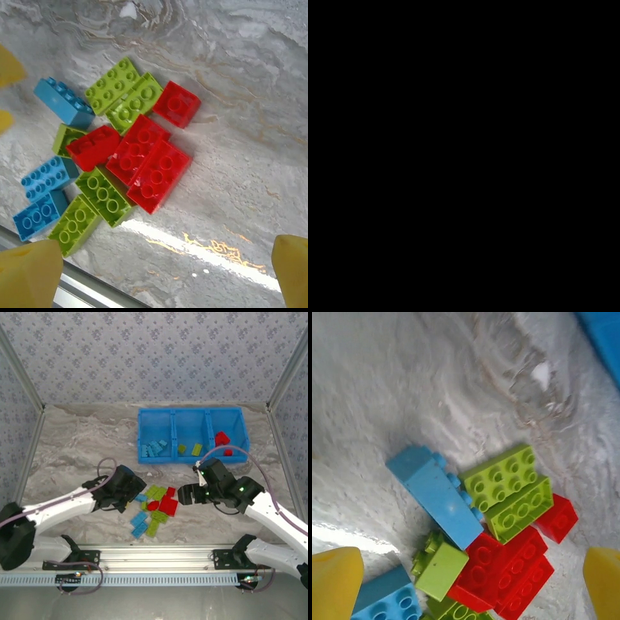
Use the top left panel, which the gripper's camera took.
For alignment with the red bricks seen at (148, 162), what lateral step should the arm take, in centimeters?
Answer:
Should be 1.4 cm left.
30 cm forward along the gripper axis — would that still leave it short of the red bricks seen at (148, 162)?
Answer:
No
